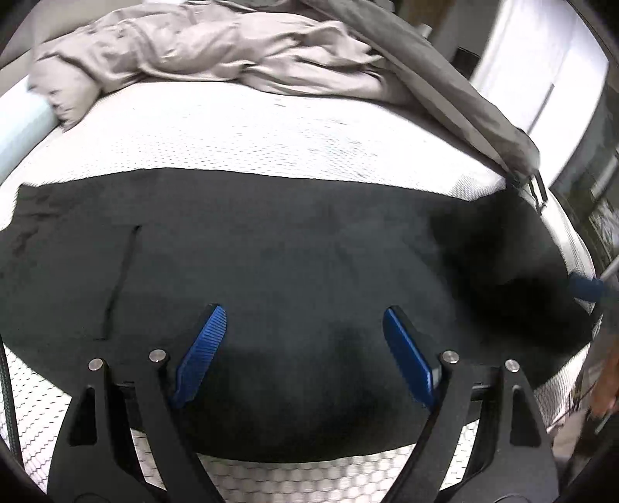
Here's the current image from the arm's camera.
Q1. Tell me whether the spot at pixel column 268, row 318 is closer to the camera than the white quilted mattress located at column 294, row 128.
A1. Yes.

Q2. How far away from the viewer does the black pants located at column 271, row 252 sit?
A2. ~0.176 metres.

Q3. How far into the scene is the spot at pixel column 385, row 192, counting from the camera?
A3. ~0.250 metres.

